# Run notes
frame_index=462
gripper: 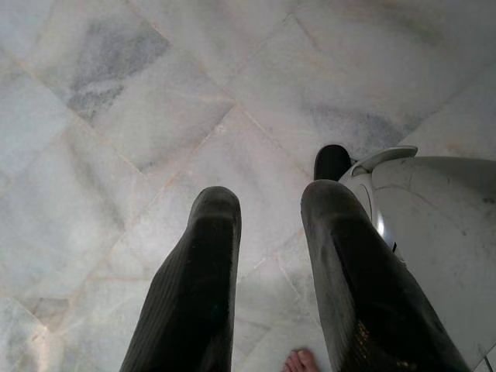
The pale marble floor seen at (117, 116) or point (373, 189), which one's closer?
Point (373, 189).

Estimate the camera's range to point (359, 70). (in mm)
Approximately 598mm.

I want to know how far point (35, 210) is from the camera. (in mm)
Approximately 720mm.

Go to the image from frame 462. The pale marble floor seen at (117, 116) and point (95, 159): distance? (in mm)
Approximately 108mm.

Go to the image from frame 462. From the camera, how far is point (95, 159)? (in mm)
Approximately 685mm.

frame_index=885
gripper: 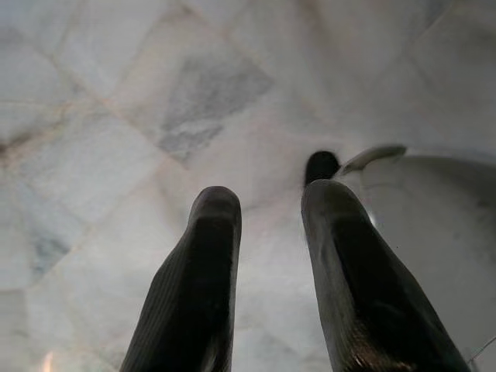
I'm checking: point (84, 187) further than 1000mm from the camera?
No.

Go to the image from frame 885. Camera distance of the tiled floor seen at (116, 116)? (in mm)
Approximately 642mm.

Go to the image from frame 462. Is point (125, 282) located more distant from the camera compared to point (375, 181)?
Yes.

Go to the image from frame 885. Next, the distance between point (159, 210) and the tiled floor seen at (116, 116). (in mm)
Approximately 210mm.

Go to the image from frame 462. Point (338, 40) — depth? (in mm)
Approximately 598mm.

